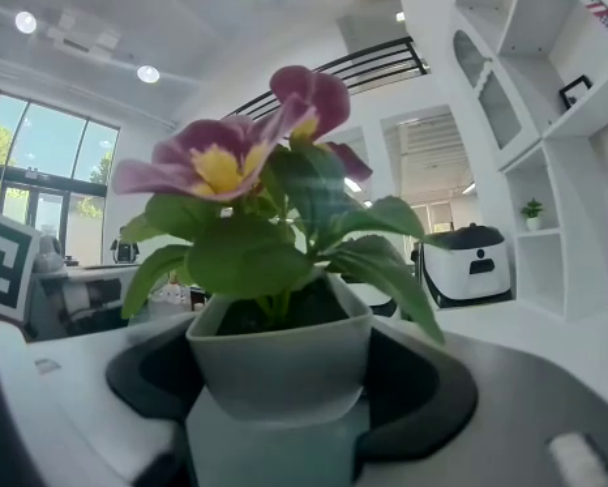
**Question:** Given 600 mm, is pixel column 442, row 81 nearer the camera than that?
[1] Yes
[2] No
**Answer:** [2] No

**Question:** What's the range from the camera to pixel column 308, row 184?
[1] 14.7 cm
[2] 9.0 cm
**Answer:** [2] 9.0 cm

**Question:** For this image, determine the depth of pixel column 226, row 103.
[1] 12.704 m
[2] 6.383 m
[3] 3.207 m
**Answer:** [3] 3.207 m

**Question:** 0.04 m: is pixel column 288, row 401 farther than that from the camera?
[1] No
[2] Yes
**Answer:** [2] Yes

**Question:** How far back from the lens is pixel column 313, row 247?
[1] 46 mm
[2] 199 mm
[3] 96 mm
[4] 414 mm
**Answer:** [3] 96 mm

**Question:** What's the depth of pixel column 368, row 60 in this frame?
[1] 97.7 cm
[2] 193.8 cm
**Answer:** [2] 193.8 cm

